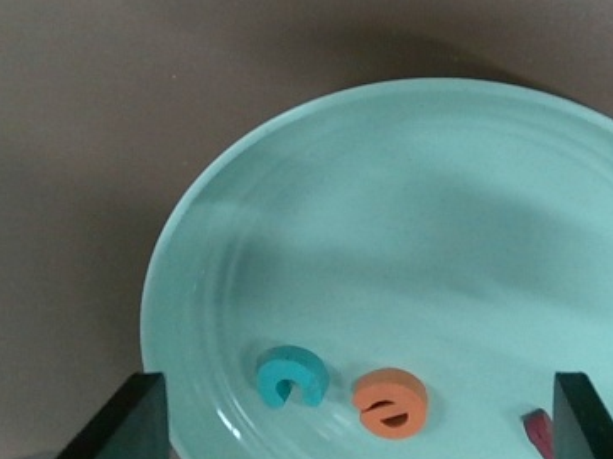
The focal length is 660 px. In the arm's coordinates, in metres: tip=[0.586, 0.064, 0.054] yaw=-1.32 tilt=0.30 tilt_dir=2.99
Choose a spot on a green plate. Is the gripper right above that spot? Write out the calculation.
Green plate: at (478, 237)
Going straight down, the gripper lands at: (393, 262)
Gap right in the image ≈ 0.028 m
Gap up in the image ≈ 0.010 m
Image right, in the arm's axes = (cos(yaw), sin(yaw)) = (cos(-1.32), sin(-1.32)) = (0.248, -0.969)
Image up, in the arm's axes = (-sin(yaw), cos(yaw)) = (0.969, 0.248)
Move = gap right × image right + gap up × image up = 0.028 × (0.248, -0.969) + 0.010 × (0.969, 0.248) = (0.017, -0.025) m
New position = tip + move = (0.586, 0.064) + (0.017, -0.025) = (0.603, 0.039) m
Length of the move = √(0.017² + (-0.025)²) = 0.030 m
Lined up (within 0.02 m)? 0.030 ≥ 0.02, so no
